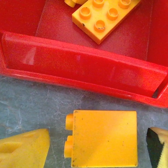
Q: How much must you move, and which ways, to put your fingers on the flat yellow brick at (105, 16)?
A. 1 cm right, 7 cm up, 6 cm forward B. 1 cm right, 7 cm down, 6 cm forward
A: A. 1 cm right, 7 cm up, 6 cm forward
